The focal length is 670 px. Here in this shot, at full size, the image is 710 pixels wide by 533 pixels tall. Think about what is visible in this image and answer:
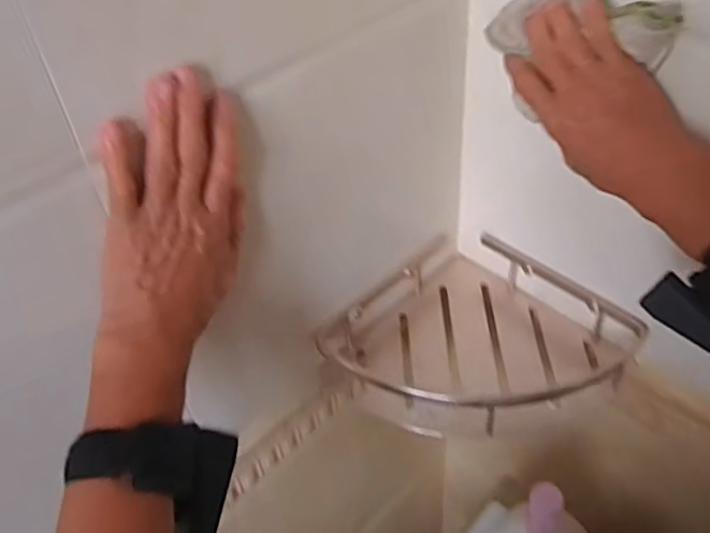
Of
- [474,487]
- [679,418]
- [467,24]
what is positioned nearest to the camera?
[467,24]

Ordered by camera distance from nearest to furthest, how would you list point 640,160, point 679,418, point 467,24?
1. point 640,160
2. point 467,24
3. point 679,418

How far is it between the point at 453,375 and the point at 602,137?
27.4cm

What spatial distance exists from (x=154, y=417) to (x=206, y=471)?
5.2 centimetres

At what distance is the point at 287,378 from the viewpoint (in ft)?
2.83

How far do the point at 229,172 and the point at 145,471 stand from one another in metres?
0.18

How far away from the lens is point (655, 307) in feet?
1.42

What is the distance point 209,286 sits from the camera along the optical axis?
42.2cm

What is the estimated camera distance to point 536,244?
640 millimetres

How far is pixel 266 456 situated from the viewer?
2.138ft

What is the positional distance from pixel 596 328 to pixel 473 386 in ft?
0.45

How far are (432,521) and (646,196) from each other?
901mm

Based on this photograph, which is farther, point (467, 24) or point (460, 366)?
point (460, 366)

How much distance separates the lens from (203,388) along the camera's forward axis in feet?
2.59

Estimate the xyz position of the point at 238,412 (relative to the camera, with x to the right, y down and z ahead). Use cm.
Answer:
(-14.0, 17.6, 81.3)

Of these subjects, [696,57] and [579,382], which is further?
[579,382]

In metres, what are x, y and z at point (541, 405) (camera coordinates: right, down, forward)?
(0.170, 0.127, 0.605)

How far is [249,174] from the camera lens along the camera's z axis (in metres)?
0.46

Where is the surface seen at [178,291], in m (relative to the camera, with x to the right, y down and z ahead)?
(-0.106, 0.015, 0.406)

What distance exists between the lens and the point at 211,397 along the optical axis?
796mm

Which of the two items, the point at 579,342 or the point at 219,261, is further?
the point at 579,342

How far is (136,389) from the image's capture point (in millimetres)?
381

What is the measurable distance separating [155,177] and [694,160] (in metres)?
0.34
